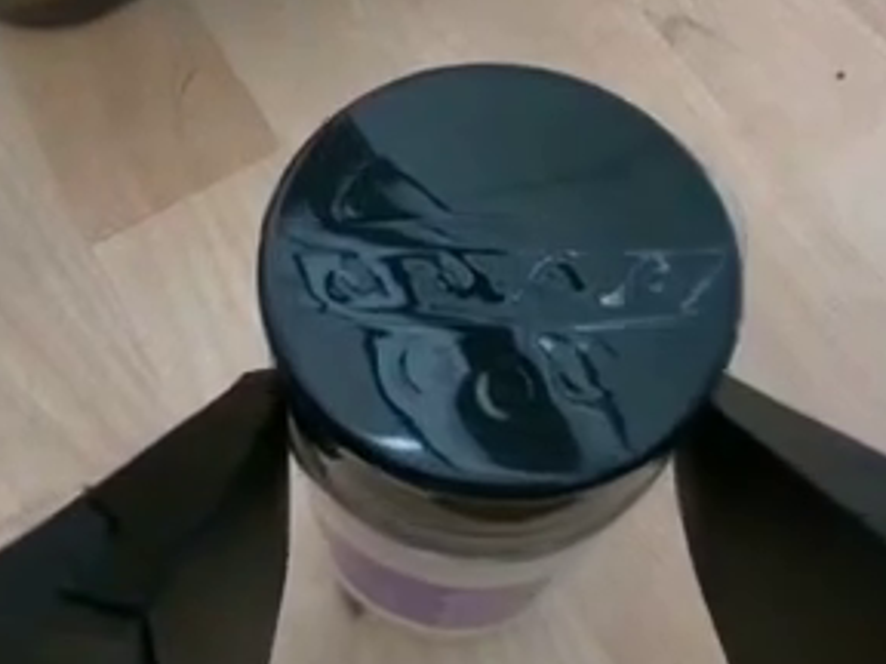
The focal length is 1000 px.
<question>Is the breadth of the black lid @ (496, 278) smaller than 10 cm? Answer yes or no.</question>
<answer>yes</answer>
